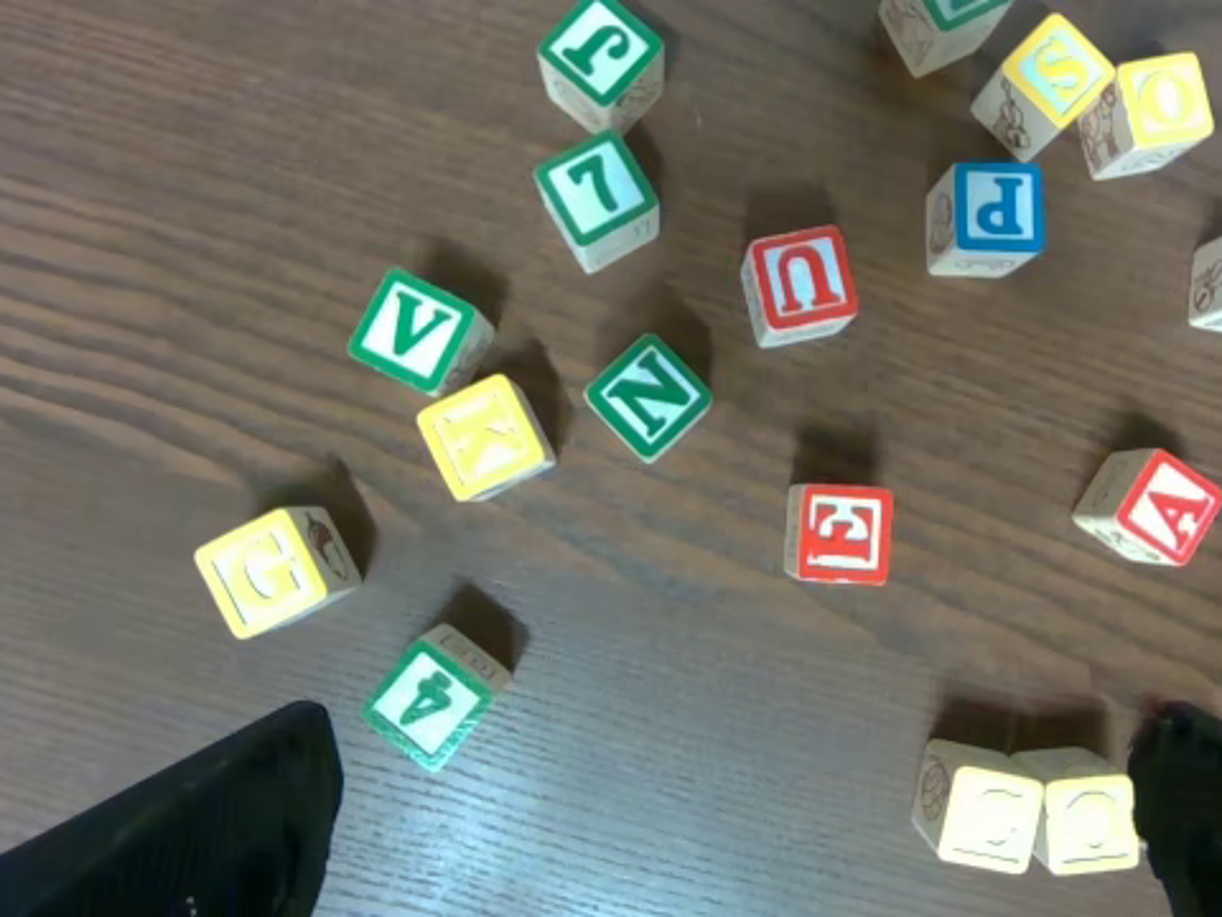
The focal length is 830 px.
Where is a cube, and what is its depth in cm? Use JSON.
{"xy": [434, 696], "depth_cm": 24.6}
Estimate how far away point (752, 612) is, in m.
0.286
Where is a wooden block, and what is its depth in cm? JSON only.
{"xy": [976, 806], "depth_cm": 25.9}
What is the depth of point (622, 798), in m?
0.279
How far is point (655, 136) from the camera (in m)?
0.292
